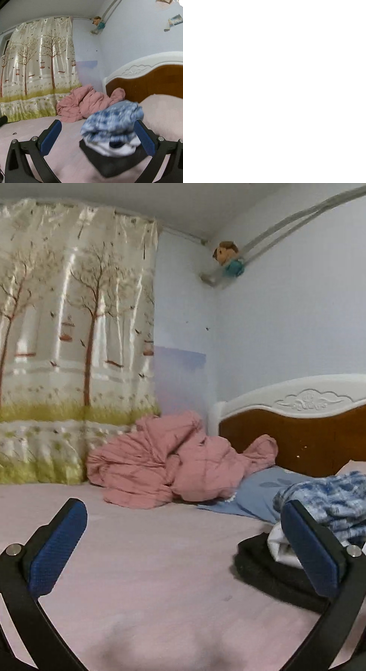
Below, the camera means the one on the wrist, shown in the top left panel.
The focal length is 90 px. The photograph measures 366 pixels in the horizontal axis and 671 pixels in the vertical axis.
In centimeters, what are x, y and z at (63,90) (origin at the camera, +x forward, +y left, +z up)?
(130.1, 44.2, 2.3)

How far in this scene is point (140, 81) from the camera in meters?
0.781

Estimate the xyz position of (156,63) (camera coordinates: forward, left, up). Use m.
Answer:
(0.583, -0.575, 0.263)

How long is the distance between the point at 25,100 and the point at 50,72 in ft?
2.024

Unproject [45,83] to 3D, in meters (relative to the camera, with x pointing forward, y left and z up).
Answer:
(1.143, 0.685, 0.119)

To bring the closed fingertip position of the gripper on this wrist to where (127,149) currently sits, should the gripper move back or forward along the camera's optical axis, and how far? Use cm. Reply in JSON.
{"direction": "forward", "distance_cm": 7.8}

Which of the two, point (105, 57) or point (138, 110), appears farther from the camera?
point (105, 57)

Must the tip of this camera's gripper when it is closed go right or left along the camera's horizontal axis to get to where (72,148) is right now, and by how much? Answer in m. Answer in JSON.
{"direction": "left", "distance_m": 0.126}

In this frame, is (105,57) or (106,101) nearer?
(106,101)

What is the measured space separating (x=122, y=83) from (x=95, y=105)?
18.75 inches

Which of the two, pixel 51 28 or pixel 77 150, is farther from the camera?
pixel 51 28

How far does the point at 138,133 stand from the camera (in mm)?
89

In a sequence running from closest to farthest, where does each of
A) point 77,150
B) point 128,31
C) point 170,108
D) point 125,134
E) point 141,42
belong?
point 125,134 < point 170,108 < point 77,150 < point 141,42 < point 128,31

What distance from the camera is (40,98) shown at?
1.141 meters

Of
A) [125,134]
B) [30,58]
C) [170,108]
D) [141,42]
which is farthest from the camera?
[30,58]

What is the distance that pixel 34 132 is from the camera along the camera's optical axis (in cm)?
61.7

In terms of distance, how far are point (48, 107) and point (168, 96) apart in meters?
1.394

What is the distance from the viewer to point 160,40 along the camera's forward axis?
503 millimetres

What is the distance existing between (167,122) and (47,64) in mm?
1489

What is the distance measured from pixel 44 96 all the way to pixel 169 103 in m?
1.376

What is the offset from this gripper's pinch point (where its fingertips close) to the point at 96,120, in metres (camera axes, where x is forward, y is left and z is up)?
(0.163, -0.006, -0.059)

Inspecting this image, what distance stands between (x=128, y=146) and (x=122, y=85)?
92.2 cm

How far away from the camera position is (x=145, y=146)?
6.5cm

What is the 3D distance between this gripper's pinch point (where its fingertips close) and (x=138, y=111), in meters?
0.183

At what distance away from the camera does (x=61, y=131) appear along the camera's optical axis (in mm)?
652

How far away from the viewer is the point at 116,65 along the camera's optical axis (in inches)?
46.69

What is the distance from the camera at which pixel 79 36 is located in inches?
58.39
